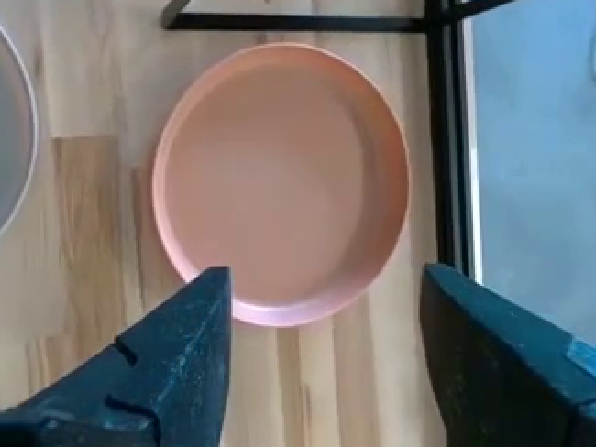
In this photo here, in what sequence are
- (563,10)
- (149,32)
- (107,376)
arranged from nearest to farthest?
(107,376) < (149,32) < (563,10)

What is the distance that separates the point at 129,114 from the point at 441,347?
0.307 meters

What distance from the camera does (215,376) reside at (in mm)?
86

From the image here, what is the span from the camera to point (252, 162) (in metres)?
0.401

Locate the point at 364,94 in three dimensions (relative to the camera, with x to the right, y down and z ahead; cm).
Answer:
(4.6, -9.2, 41.9)

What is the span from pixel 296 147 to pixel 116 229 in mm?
134

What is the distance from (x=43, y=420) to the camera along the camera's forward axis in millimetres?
36

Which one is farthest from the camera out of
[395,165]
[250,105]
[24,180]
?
[395,165]

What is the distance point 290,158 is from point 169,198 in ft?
0.294

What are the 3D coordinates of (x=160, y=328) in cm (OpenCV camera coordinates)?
(-1.8, 1.4, 7.8)

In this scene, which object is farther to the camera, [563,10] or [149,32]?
[563,10]

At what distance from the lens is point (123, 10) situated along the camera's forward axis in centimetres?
35.5

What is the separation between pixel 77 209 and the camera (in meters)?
0.355

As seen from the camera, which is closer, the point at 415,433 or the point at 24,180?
the point at 24,180

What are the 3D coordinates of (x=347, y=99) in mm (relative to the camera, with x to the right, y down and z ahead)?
(35, -89, 422)

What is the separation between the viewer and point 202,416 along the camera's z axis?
7.9 cm

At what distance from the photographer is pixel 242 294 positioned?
0.406 metres

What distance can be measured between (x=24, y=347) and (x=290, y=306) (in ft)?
0.566

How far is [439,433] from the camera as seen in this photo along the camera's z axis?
0.495m

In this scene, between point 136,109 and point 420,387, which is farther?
point 420,387

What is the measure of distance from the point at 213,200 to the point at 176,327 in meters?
0.317

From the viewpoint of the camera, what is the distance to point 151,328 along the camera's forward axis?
3.08 inches

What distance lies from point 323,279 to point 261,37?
17.6 cm
